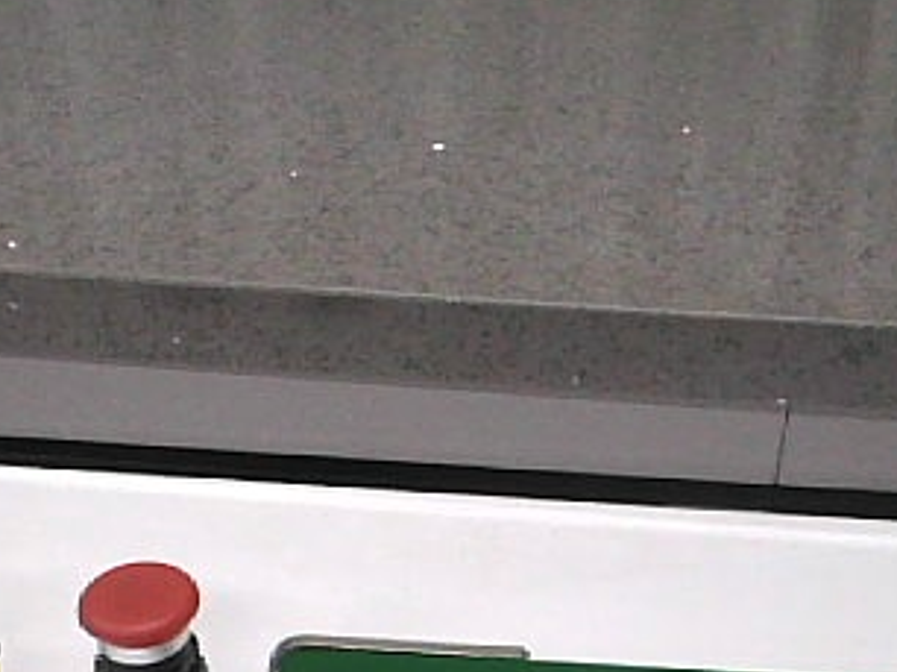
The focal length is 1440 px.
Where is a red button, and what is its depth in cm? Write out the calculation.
Position in the image: (139, 608)
Endpoints: (80, 605), (197, 605)
Size in the image = 197 - 80 = 117 px
True size ≈ 3.7 cm
Depth = focal length * true size / size in the image = 1440 * 3.7 / 117 = 45.5 cm
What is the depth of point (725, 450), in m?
0.621
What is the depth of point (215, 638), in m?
0.562
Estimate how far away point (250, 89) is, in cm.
75.5
